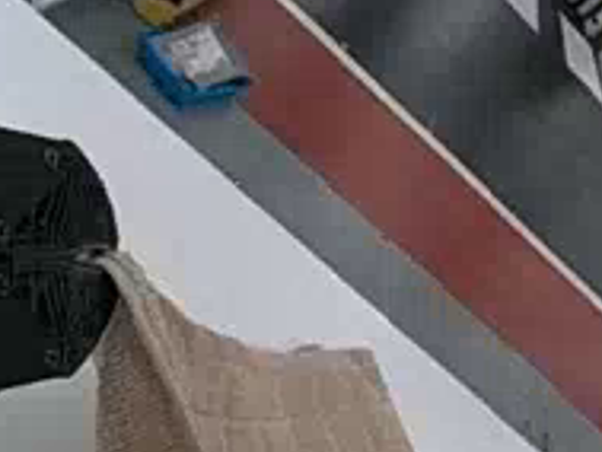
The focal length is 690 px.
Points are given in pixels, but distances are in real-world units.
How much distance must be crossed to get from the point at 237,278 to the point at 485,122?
3.412m

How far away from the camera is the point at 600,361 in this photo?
278.0cm

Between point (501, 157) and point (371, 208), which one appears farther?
point (501, 157)

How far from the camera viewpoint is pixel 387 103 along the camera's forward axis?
9.576 ft

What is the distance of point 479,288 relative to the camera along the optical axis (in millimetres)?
2461

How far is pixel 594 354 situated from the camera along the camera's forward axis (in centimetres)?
277.6

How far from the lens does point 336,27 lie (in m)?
3.098

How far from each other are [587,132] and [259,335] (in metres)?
5.213

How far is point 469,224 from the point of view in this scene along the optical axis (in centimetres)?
273.1

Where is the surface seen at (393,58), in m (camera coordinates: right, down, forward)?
(0.449, -0.799, 3.318)

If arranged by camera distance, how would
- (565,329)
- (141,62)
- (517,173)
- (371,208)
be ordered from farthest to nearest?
(517,173) > (565,329) > (371,208) > (141,62)

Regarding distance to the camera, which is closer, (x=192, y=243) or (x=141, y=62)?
(x=192, y=243)

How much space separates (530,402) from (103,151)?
2.109m

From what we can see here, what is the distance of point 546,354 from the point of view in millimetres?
2497

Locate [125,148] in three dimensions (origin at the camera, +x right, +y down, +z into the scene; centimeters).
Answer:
(-10.8, -4.8, 44.0)

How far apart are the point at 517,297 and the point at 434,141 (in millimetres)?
791

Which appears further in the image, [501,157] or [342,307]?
[501,157]

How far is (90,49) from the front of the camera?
1857 mm

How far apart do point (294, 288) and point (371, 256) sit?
1685 millimetres

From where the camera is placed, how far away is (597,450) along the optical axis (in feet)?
7.604

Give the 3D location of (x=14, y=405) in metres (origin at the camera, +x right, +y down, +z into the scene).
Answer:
(-0.122, 0.077, 0.300)

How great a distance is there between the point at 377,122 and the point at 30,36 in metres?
2.381

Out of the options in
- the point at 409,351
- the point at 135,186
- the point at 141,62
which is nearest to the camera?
the point at 135,186
